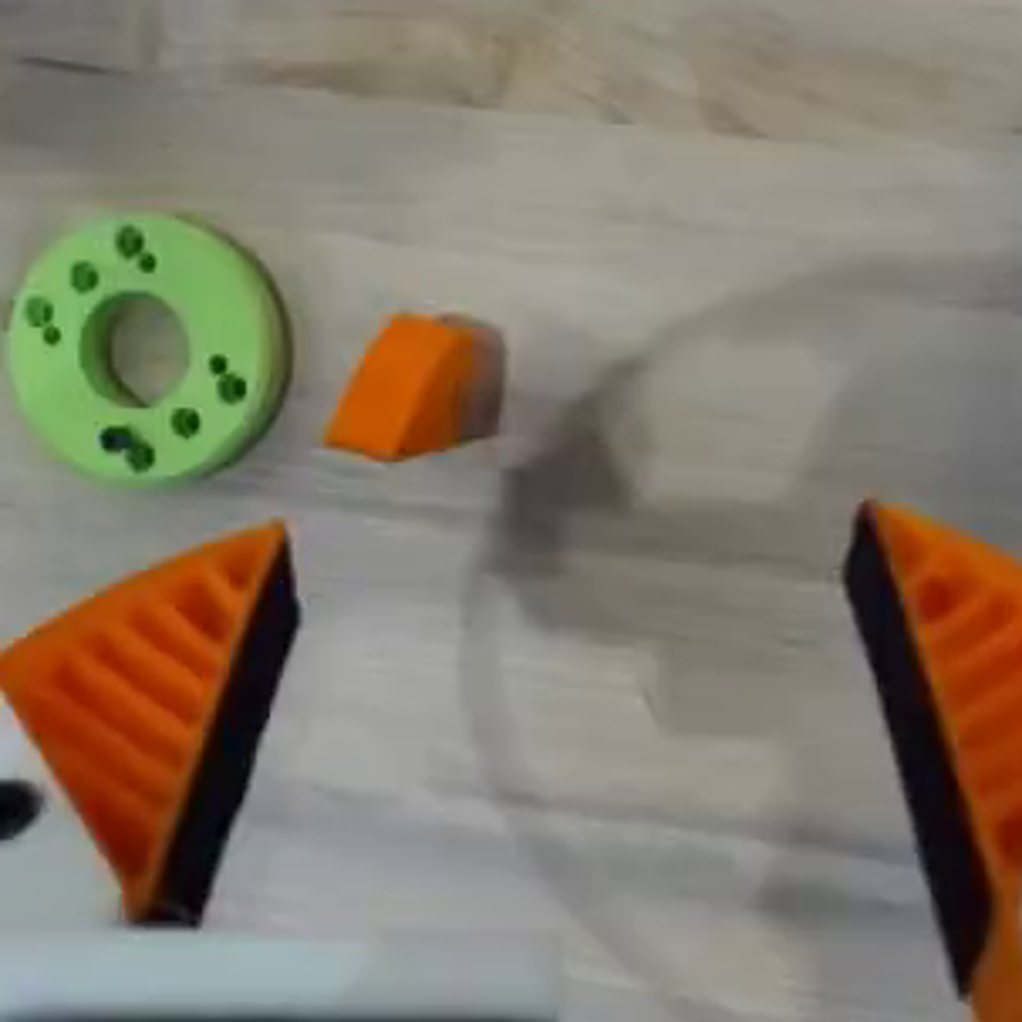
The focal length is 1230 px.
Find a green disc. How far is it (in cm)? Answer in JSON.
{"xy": [133, 261], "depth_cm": 39.9}
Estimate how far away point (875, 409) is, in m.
0.396
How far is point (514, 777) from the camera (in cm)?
41.5
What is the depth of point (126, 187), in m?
0.418
